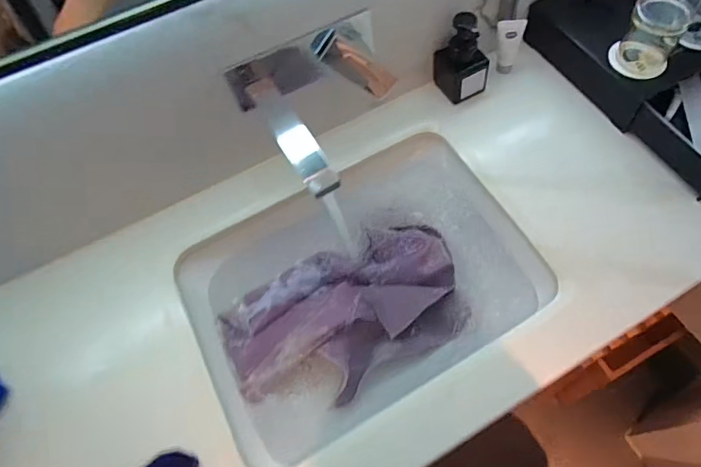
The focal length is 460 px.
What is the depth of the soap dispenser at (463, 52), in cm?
74.2
